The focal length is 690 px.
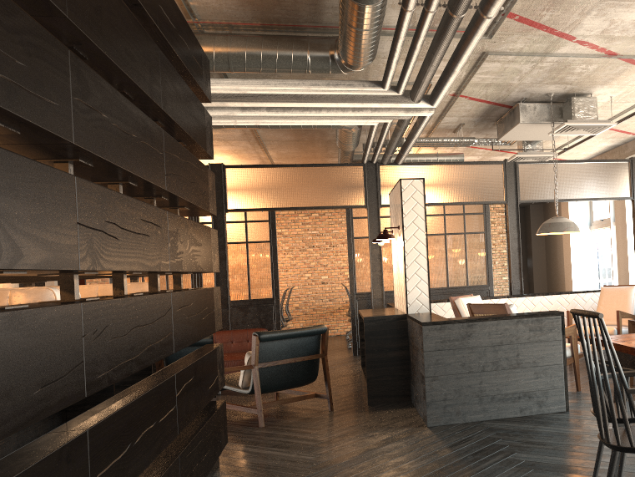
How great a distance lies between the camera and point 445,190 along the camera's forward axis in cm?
969

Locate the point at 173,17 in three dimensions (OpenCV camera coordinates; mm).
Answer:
(-715, -1162, 4062)

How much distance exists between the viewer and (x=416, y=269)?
21.7ft

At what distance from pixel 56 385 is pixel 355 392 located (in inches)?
215

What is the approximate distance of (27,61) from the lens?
2111 millimetres

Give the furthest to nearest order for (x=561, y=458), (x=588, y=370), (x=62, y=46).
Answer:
(x=561, y=458), (x=588, y=370), (x=62, y=46)

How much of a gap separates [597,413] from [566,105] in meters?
5.40

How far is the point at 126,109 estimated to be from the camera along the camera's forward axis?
3.03m

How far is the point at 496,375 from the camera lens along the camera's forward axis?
539 cm

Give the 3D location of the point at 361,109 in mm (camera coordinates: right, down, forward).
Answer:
(412, -1188, 6604)

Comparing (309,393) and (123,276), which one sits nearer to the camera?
(123,276)

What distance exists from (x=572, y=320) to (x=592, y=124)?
7.86 ft

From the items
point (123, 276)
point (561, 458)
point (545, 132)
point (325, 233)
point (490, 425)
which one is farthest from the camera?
point (325, 233)

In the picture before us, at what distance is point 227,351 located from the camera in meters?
8.90

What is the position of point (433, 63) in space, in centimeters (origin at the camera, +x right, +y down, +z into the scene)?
(81, -125, 497)

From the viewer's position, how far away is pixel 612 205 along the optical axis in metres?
12.0

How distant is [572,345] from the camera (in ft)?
20.2

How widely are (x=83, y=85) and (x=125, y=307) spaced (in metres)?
0.80

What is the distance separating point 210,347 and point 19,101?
3006 mm

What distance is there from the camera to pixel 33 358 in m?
2.02

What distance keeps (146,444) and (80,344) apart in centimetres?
82

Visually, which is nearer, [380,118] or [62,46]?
[62,46]

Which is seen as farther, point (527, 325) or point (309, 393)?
point (309, 393)
